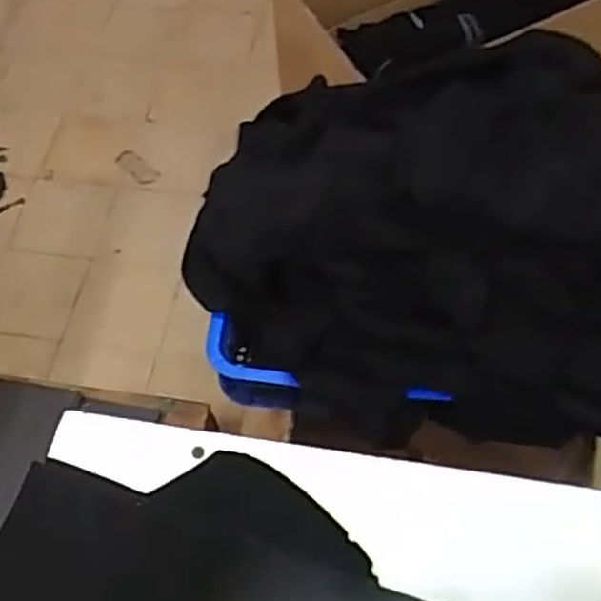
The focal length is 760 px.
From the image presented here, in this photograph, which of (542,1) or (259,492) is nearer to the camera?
(259,492)

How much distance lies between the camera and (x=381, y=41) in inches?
56.96

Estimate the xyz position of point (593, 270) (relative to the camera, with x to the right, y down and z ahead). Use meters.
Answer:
(0.313, -0.031, 0.825)

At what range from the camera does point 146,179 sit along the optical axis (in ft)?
5.63

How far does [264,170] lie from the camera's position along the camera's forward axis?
1001 mm

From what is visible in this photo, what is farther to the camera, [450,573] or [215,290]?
[215,290]

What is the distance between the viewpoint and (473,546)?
20.93 inches

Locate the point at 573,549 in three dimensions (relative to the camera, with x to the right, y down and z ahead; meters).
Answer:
(0.190, 0.173, 0.526)

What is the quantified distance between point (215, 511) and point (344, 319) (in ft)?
1.30

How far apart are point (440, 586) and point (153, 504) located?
8.34 inches

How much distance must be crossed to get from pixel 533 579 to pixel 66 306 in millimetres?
1210

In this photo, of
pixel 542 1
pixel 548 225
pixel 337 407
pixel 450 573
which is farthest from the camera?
pixel 542 1

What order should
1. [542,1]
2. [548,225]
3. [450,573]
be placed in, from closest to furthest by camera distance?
[450,573] → [548,225] → [542,1]

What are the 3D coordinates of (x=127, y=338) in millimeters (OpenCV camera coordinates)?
(-336, 74, 1474)

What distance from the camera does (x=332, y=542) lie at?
0.54 meters

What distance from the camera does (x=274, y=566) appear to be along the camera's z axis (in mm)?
527

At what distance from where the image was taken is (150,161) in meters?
1.72

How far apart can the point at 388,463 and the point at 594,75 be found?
0.55 meters

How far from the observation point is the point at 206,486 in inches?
22.10

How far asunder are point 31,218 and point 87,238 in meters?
0.16

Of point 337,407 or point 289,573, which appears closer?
point 289,573

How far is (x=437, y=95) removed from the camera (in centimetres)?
85.6

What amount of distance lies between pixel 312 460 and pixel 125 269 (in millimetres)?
1058
